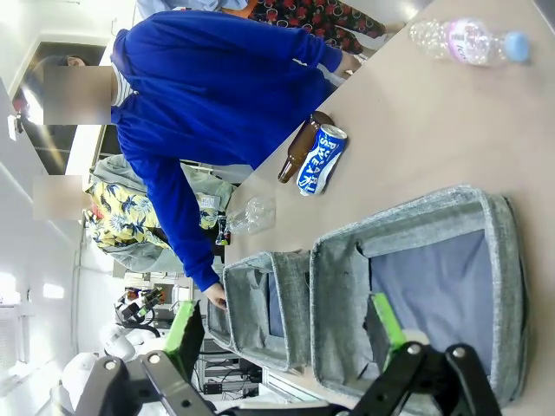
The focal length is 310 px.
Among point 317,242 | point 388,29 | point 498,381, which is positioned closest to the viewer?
point 498,381

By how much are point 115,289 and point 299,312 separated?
5.26m

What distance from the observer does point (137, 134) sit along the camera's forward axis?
761mm

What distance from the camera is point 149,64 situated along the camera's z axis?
62.5cm

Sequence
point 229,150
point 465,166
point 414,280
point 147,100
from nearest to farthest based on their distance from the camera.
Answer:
1. point 465,166
2. point 414,280
3. point 147,100
4. point 229,150

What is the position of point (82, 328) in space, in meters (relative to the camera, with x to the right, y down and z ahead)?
(-3.145, 1.856, 4.129)

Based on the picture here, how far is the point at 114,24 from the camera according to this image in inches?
123.00

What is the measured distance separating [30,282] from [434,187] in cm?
385.3

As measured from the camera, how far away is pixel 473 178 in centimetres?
31.0

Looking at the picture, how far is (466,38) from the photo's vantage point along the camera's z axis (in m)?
0.27

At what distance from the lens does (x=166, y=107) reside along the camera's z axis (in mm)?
724

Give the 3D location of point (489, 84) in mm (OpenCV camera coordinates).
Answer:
(249, -152, 286)

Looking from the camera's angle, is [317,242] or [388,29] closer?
[317,242]

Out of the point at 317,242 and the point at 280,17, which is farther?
the point at 280,17

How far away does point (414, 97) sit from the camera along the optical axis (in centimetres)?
40.2

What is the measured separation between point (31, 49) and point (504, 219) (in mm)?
4853

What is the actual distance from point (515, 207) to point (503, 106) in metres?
0.12

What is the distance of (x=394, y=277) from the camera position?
40.4cm

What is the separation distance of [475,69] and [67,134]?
501.3cm

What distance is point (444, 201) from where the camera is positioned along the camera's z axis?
0.871 feet

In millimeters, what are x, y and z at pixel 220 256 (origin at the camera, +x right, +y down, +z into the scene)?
(-261, 197, 1409)

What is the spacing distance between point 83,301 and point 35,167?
247.1 cm

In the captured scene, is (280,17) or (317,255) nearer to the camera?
(317,255)
